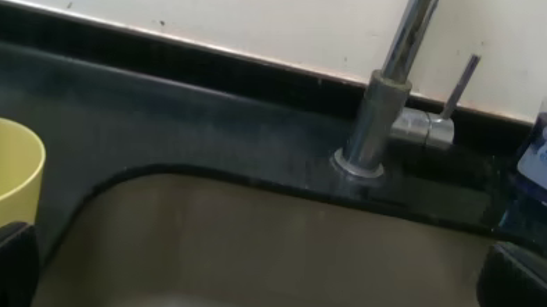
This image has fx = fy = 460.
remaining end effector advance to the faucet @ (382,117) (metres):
0.27
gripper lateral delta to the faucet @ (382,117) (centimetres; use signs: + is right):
+9
